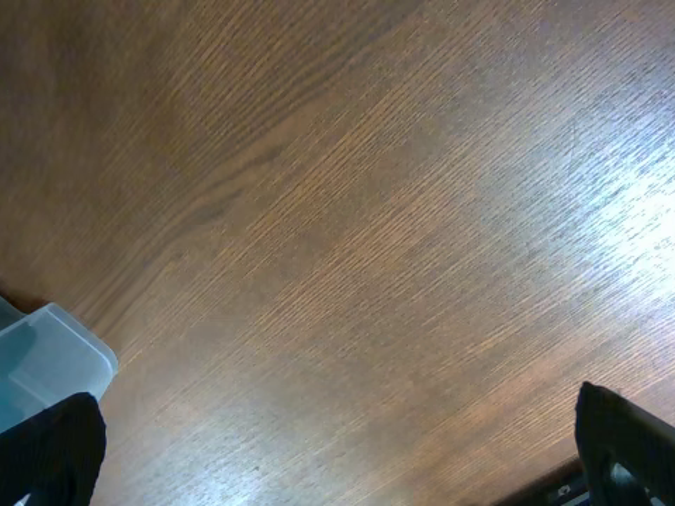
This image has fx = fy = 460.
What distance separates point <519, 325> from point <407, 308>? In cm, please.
7.5 centimetres
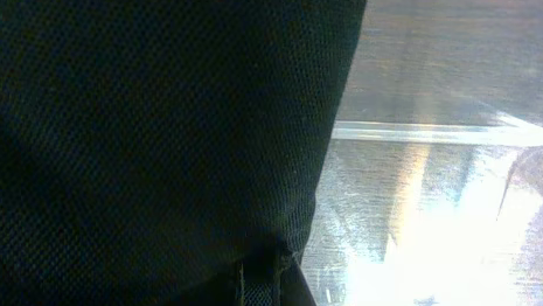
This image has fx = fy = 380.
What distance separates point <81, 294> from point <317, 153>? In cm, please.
7.9 centimetres
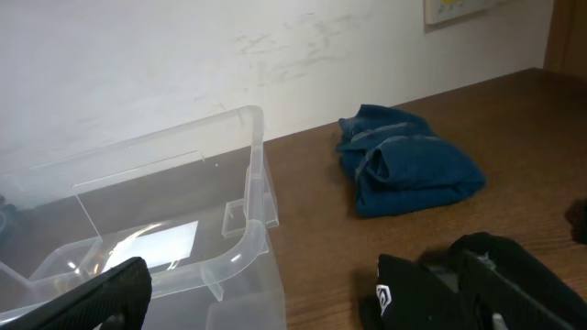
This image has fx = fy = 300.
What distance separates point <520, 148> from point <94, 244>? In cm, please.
62.3 centimetres
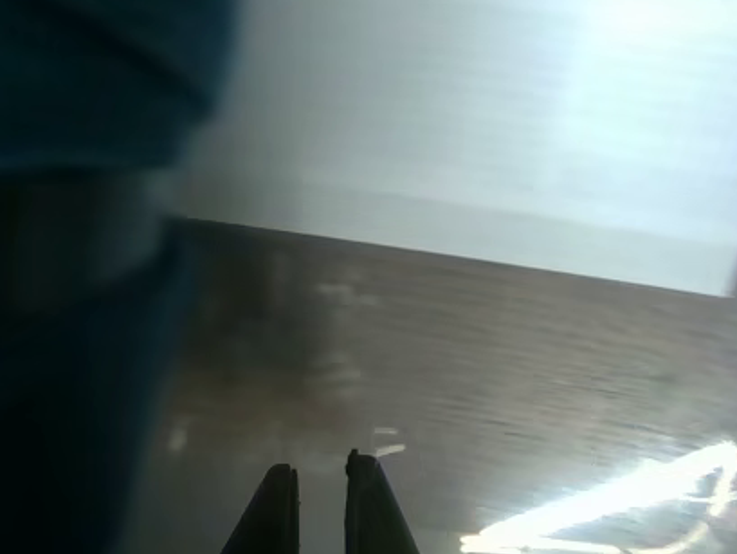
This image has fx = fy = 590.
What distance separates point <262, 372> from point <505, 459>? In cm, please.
4.8 centimetres
